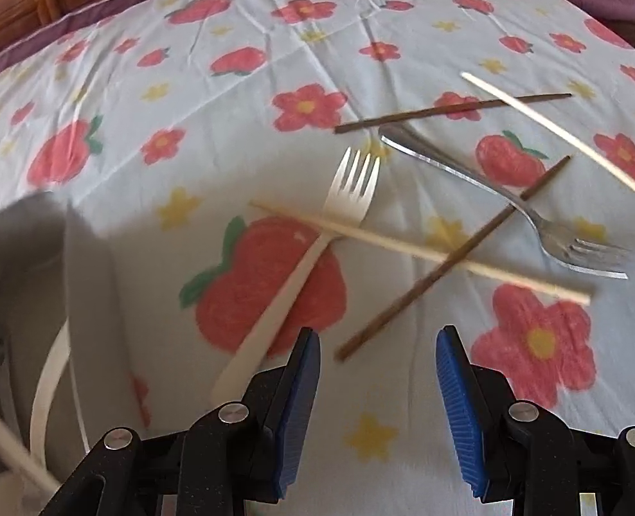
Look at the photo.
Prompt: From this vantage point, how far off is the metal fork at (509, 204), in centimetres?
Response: I'd say 21.2 centimetres.

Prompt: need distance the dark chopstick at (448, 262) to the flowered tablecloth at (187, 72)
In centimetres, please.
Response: Looks like 27.5 centimetres.

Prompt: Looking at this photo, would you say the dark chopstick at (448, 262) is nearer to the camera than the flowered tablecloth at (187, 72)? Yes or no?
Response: yes

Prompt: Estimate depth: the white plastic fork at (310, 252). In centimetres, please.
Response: Around 20.2 centimetres.

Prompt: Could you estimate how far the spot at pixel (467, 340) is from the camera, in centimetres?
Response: 17.4 centimetres.

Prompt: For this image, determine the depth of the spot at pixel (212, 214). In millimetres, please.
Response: Approximately 225 millimetres.

